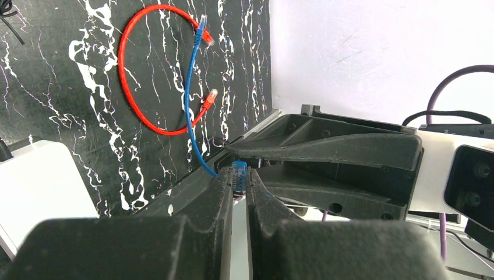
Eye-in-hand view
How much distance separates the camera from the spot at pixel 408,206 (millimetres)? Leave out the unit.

172

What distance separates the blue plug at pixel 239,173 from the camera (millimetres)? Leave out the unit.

132

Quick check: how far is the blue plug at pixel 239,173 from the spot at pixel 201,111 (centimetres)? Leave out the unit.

32.0

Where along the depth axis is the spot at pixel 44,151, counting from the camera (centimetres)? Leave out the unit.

21.1

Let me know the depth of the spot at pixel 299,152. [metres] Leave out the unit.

0.165

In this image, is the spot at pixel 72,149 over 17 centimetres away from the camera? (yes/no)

yes

